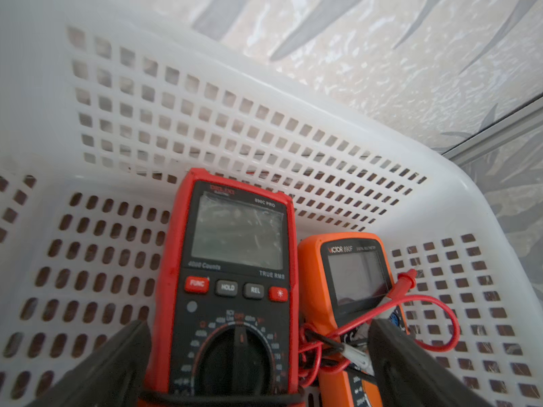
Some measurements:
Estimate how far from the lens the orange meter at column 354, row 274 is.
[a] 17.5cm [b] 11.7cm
a
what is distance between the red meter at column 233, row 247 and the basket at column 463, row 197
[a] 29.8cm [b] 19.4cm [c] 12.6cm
b
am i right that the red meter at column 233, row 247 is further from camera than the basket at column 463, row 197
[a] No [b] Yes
a
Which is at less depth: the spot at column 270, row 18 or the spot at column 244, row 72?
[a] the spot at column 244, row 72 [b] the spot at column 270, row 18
a
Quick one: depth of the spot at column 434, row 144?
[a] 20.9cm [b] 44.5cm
b
